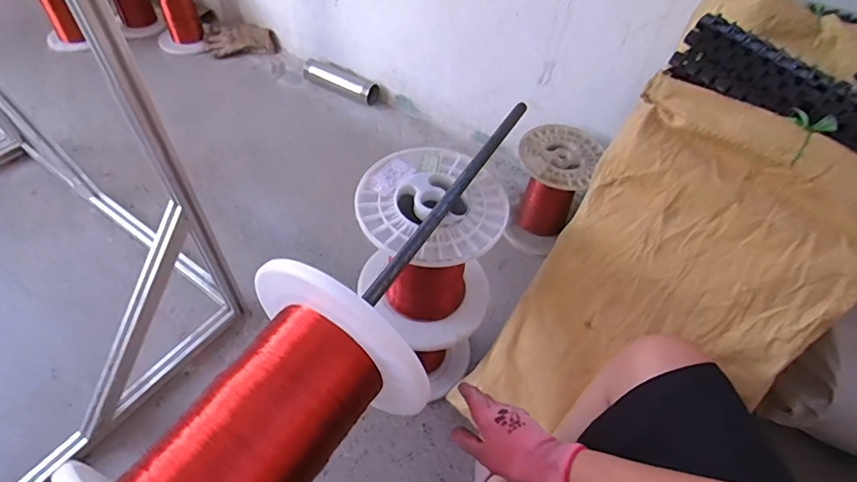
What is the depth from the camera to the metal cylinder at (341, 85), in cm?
147.3
